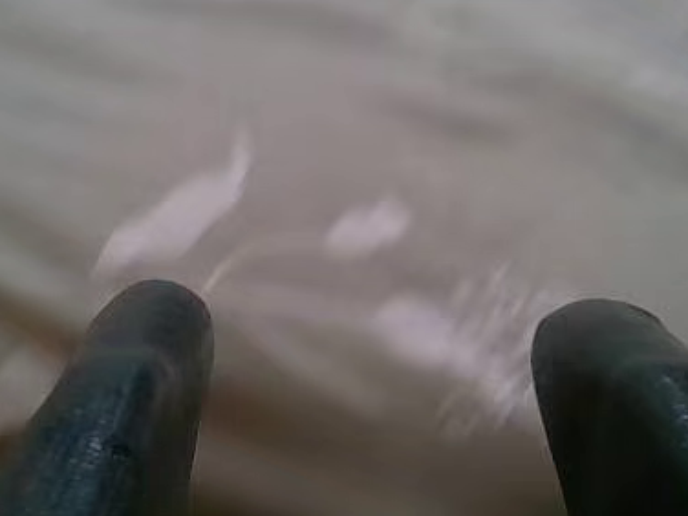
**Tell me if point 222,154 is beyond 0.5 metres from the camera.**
No.

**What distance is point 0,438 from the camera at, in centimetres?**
23 centimetres.

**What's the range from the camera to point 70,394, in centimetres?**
7 centimetres.

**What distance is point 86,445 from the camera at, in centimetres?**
6 centimetres.

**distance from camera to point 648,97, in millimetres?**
286 millimetres.

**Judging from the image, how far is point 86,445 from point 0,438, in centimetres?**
20 centimetres.

